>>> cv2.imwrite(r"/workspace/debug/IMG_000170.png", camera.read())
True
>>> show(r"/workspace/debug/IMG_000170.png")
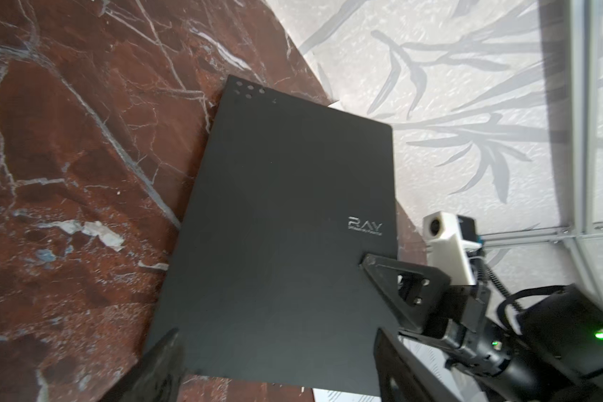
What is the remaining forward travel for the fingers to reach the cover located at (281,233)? Around 5.9 inches forward.
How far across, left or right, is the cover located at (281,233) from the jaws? From here, 0.3 inches right.
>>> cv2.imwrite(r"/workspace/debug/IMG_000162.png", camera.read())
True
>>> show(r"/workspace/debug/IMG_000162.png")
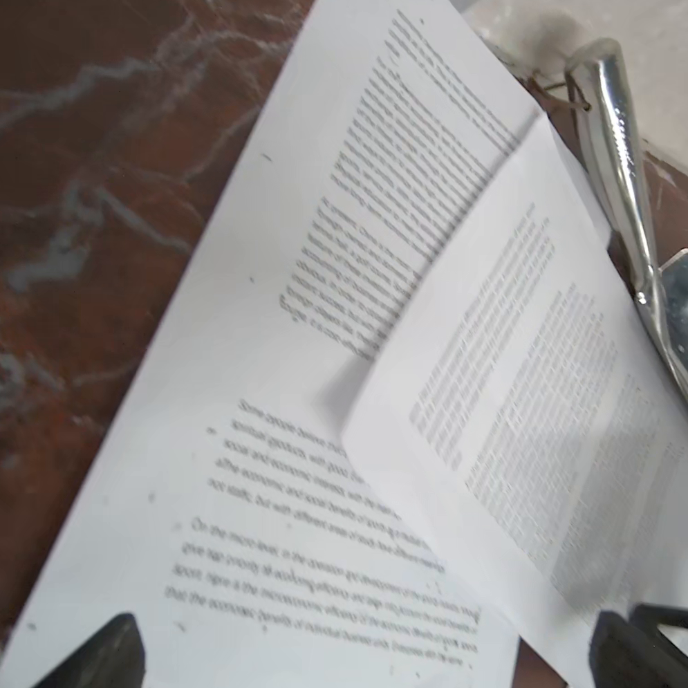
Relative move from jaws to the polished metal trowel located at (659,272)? I'd say 7.6 inches right, 0.4 inches up and 9.1 inches forward.
